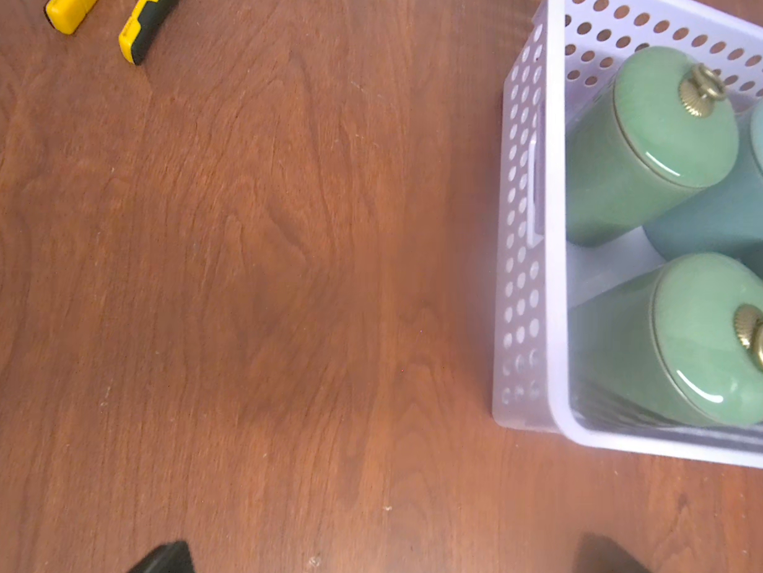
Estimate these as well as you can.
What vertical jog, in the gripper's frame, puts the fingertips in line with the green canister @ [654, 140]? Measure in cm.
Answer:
up by 6.7
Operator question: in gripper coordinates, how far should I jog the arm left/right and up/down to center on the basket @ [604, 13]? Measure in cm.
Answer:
right by 13.7, up by 12.9
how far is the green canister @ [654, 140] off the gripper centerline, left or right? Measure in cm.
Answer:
right by 13.7
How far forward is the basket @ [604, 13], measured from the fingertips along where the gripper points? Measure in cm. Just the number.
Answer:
25.3
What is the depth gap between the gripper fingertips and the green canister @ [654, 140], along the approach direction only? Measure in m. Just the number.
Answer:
0.167
